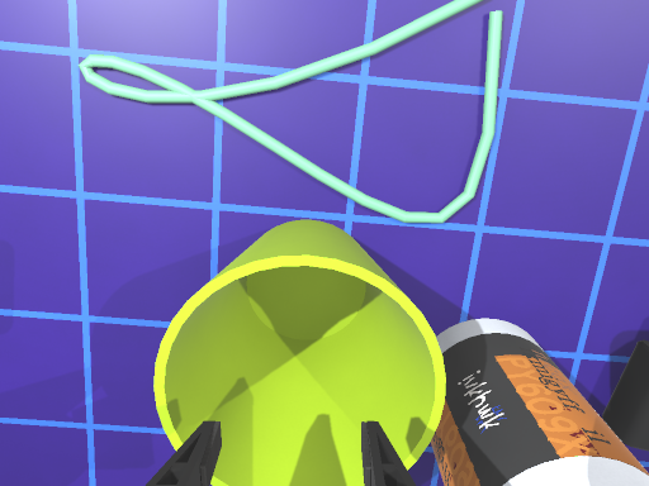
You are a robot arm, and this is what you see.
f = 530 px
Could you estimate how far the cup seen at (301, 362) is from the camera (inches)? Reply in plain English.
Measured from the camera, the cup seen at (301, 362) is 8.8 in away.
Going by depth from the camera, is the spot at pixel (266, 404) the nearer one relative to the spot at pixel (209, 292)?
No
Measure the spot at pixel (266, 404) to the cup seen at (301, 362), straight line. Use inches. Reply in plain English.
The 3D distance between the spot at pixel (266, 404) and the cup seen at (301, 362) comes to 1.2 in.
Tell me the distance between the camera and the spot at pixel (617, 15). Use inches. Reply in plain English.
Relative to the camera, the spot at pixel (617, 15) sits at a depth of 8.1 in.
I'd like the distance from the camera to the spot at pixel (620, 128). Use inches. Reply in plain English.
From where the picture was taken, the spot at pixel (620, 128) is about 8.6 in away.
